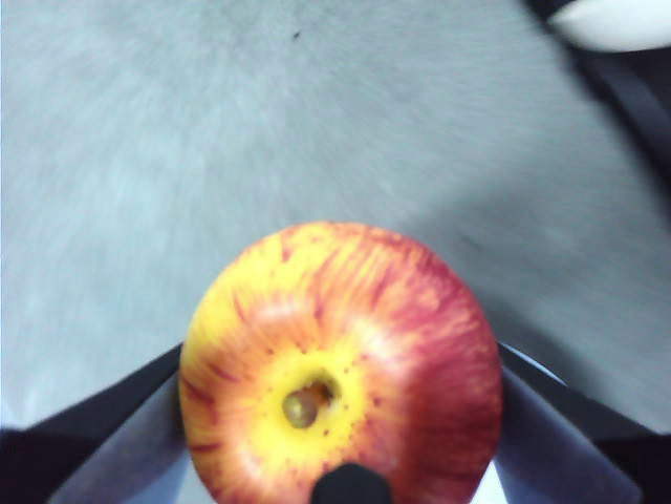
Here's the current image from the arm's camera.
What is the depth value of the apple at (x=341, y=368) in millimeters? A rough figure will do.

84

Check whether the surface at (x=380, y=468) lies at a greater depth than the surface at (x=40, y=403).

no

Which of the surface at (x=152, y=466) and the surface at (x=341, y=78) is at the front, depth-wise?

surface at (x=152, y=466)

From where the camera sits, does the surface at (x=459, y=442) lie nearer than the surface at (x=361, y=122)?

yes

